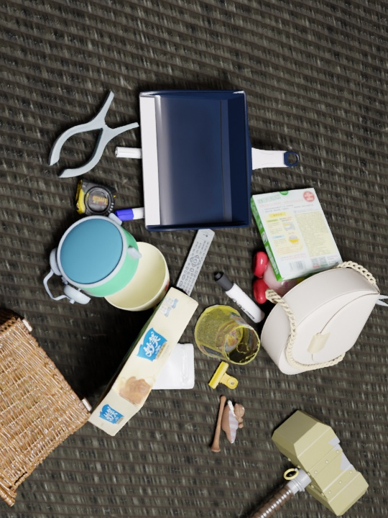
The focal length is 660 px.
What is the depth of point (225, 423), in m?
1.207
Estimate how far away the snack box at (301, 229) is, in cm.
120.3
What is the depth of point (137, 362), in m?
1.020
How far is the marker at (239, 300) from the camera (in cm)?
121.6
